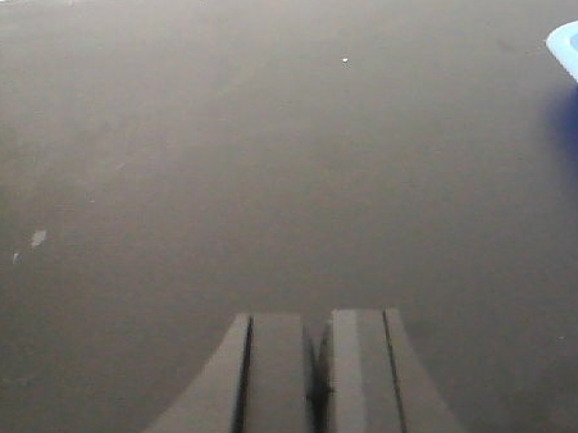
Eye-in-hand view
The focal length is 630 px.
Between the spot at x=57, y=228 and the spot at x=503, y=368, the one more in the foreground is the spot at x=503, y=368.
Comparing how far the spot at x=247, y=285 and the spot at x=371, y=386 are from the camera, the farther is the spot at x=247, y=285.
In this image, the depth of the spot at x=508, y=242 is roughly 31.1 cm.
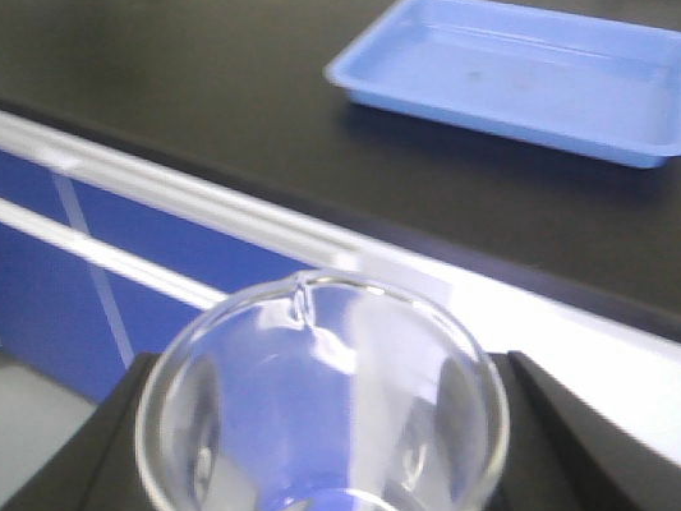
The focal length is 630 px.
Between the spot at x=481, y=224 and the spot at x=588, y=44, the one more in the foreground is the spot at x=481, y=224.
Comparing how far the spot at x=81, y=271 and the spot at x=383, y=336 are from the camera, the farther is the spot at x=81, y=271.
In this image, the depth of the spot at x=344, y=69 is roughly 62.0 cm.
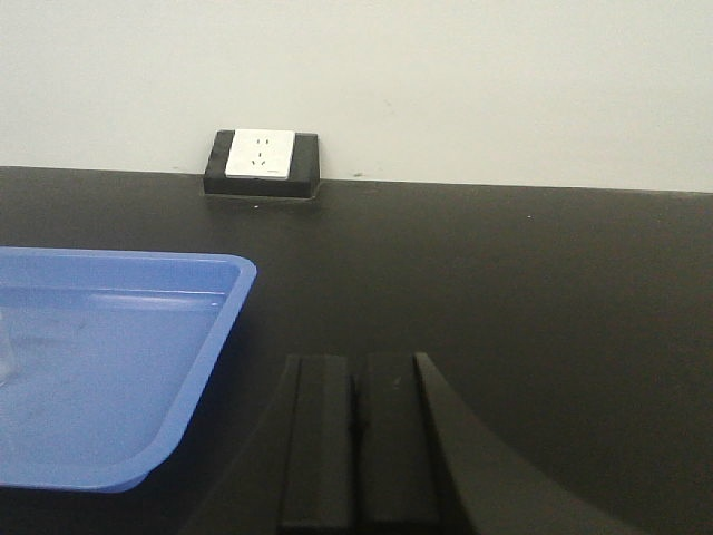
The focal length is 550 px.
Between the spot at x=694, y=445 and the spot at x=531, y=233, the one more in the foreground is the spot at x=694, y=445.
Comparing how far the spot at x=105, y=399 and the spot at x=292, y=310 are from the camera, the farther is the spot at x=292, y=310.
In this image, the depth of the spot at x=199, y=333 is roughly 43.9 cm.
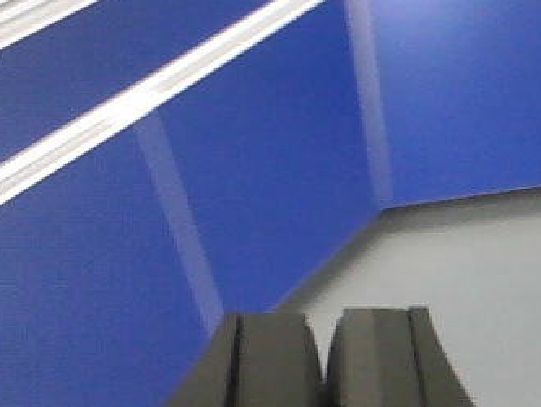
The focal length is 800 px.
Between the spot at x=164, y=230 and the spot at x=20, y=13, the one more in the foreground is the spot at x=20, y=13.
Comparing how far the spot at x=406, y=235 and the spot at x=530, y=25 are from the camera, the farther is the spot at x=406, y=235.
In this image, the depth of the spot at x=174, y=350 is roughly 108.9 cm.
